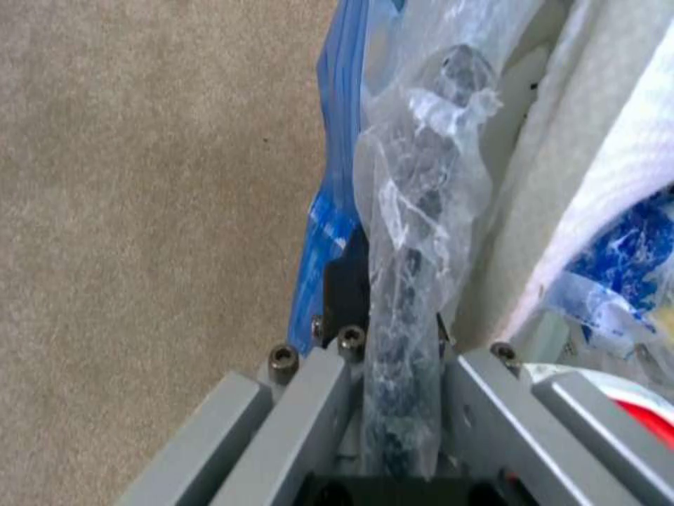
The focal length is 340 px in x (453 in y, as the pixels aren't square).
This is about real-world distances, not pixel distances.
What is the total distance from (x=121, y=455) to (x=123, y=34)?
37.3cm

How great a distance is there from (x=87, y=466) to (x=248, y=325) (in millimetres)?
183

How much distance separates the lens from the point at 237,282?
387mm

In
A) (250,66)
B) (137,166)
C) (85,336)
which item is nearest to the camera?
(85,336)

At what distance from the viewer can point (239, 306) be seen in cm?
38.2

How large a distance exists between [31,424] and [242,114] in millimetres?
329

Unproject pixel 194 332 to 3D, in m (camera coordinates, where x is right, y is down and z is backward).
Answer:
(-0.154, 0.062, -0.371)

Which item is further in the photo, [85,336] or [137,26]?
[137,26]

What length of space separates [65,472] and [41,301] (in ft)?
0.438

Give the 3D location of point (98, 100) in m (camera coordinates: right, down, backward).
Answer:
(-0.284, -0.139, -0.404)

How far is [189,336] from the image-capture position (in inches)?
14.52

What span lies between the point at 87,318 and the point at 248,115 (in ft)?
0.811

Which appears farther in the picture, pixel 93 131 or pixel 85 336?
pixel 93 131

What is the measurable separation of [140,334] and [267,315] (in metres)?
0.134

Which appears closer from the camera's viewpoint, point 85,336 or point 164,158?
point 85,336

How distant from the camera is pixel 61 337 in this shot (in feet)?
1.153

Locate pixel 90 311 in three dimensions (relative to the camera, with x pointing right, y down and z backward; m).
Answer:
(-0.262, 0.044, -0.360)

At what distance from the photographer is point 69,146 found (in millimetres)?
390

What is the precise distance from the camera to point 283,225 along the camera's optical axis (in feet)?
1.335

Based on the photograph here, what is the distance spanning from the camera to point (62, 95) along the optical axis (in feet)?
1.311

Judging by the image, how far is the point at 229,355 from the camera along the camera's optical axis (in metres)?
0.371

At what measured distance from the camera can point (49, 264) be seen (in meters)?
0.363

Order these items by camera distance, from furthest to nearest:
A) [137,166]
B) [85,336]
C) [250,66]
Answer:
[250,66] → [137,166] → [85,336]
